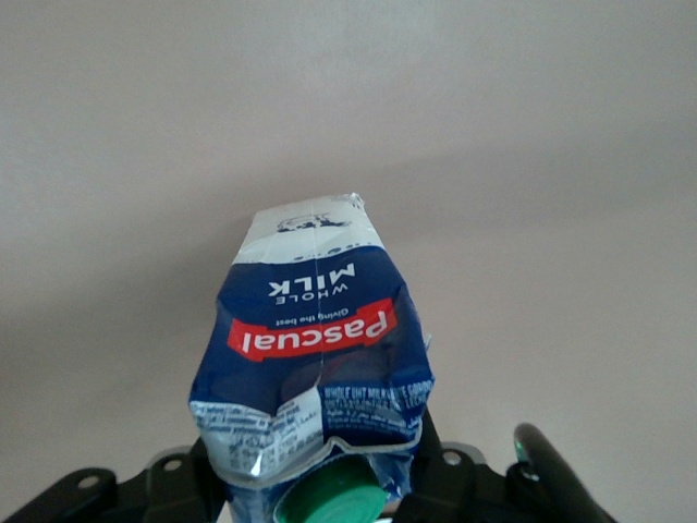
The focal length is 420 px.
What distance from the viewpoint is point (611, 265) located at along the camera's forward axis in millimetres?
438

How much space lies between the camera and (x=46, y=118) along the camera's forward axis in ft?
1.158

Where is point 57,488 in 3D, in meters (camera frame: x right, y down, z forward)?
(-0.072, 0.055, 0.102)

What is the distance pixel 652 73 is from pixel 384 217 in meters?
0.269

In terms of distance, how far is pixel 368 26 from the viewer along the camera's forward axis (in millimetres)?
344

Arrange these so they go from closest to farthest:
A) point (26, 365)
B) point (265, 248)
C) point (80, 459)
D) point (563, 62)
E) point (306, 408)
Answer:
point (306, 408), point (265, 248), point (563, 62), point (26, 365), point (80, 459)

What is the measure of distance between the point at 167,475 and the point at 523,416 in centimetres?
48.8

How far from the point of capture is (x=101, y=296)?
1.355 feet

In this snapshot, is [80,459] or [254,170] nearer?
[254,170]

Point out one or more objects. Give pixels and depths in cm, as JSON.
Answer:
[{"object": "carton", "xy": [317, 349], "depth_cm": 12.3}]

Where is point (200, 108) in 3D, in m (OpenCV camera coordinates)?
(-0.128, -0.132, 0.358)

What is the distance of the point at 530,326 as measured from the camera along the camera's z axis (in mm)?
458

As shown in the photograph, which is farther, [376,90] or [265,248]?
[376,90]

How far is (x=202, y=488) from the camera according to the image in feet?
0.360

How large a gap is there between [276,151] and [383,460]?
0.312 m

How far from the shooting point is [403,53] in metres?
0.353

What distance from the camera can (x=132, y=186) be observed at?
0.378 metres

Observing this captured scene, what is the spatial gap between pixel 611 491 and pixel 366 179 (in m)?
0.537
